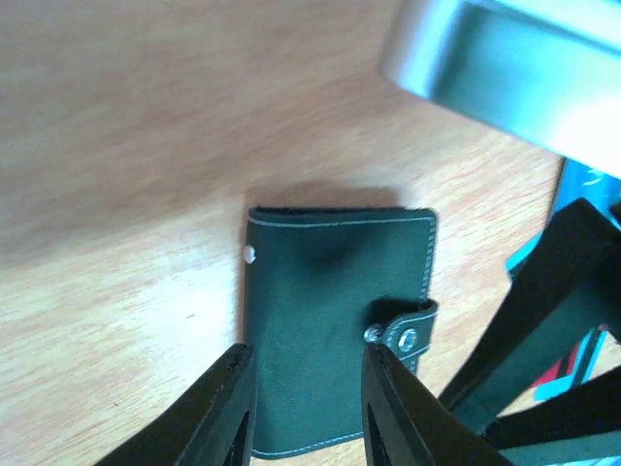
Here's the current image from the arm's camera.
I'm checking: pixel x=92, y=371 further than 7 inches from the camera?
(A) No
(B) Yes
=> A
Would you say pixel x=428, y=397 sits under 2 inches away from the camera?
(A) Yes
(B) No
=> B
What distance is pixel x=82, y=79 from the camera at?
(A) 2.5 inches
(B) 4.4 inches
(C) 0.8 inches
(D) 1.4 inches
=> B
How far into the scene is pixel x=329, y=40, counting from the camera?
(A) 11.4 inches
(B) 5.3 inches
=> B
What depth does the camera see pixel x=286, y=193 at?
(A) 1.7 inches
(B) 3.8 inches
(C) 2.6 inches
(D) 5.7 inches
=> D
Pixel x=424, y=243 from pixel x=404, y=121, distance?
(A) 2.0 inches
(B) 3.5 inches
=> A
